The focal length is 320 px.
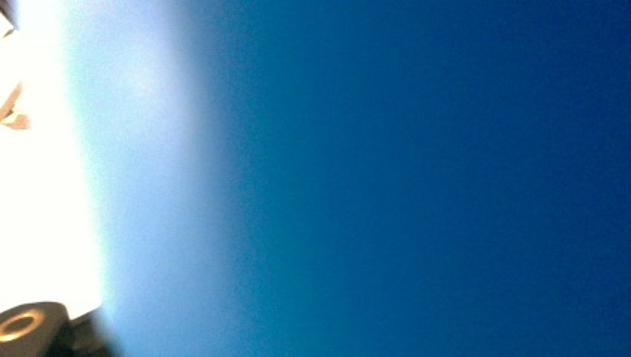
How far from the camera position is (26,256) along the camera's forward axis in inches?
12.46

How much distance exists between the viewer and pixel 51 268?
32.1 centimetres

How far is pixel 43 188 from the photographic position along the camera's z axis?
370 millimetres

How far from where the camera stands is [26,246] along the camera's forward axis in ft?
1.055

